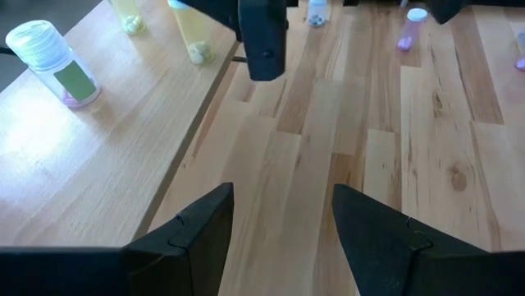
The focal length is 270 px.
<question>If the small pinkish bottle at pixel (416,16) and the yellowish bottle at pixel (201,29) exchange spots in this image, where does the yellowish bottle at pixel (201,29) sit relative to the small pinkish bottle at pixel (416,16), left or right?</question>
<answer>right</answer>
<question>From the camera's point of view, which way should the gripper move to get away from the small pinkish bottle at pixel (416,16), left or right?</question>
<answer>left</answer>
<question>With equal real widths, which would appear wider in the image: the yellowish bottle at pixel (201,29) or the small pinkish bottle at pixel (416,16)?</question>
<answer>the yellowish bottle</answer>
